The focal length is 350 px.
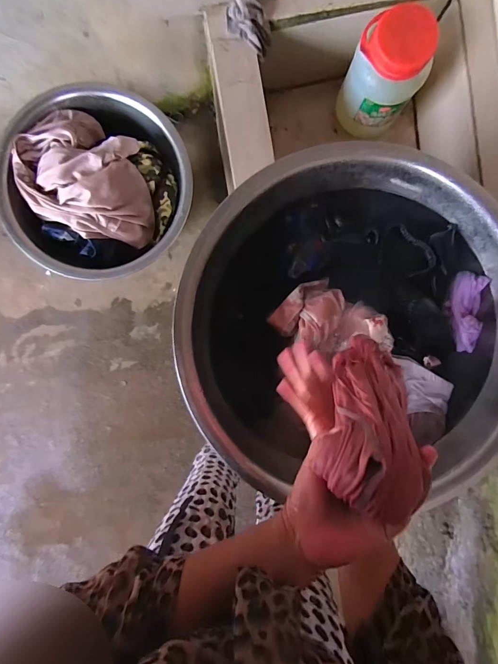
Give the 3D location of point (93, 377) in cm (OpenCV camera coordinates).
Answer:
(-52.5, 15.4, 116.5)

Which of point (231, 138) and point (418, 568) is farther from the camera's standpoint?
point (418, 568)

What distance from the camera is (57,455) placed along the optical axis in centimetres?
117.7

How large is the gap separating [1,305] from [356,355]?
1225 millimetres

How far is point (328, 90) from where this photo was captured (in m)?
0.956

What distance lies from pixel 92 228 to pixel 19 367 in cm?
69.5

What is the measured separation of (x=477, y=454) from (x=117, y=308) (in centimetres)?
105.9

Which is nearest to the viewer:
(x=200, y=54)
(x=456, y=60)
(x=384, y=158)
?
(x=384, y=158)

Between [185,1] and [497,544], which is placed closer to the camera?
[185,1]

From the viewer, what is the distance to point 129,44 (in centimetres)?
87.4

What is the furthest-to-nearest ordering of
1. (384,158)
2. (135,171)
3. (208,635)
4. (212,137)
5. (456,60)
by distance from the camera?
(212,137) → (456,60) → (135,171) → (384,158) → (208,635)

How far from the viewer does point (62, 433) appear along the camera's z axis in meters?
1.162

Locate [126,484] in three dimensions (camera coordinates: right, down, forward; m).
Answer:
(-0.424, 0.523, 1.198)

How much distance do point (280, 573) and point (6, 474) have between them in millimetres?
1281

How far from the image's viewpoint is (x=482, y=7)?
2.572ft

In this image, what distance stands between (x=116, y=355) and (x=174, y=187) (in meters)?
0.613

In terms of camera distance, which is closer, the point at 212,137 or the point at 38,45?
the point at 38,45

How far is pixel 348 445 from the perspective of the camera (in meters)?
0.319

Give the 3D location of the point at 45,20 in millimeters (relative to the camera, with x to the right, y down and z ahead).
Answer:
(-472, -724, 786)

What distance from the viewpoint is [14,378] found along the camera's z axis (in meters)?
1.172

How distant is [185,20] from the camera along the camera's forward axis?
2.728 feet

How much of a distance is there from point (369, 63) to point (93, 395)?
1217 millimetres

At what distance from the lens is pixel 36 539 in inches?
48.45
